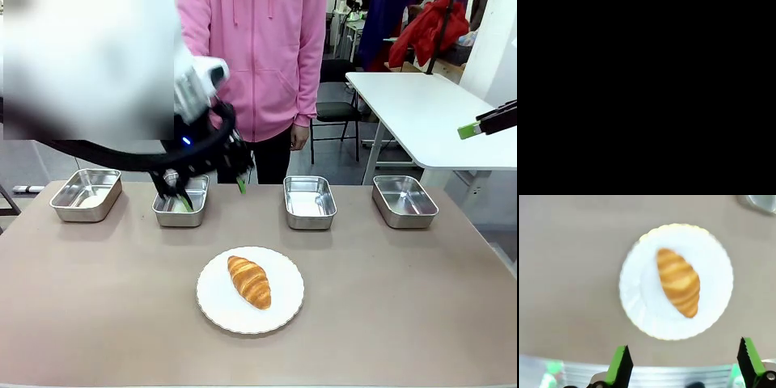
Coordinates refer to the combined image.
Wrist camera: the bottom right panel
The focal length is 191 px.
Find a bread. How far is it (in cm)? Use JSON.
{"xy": [678, 281], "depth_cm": 31.9}
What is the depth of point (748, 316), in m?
0.43
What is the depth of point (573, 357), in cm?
36.5
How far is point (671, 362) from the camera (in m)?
0.42
